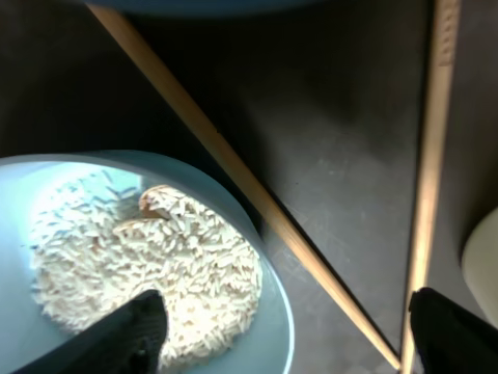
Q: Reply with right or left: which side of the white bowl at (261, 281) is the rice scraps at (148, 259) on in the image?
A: Left
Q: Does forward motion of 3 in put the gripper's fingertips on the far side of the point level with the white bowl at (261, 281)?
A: Yes
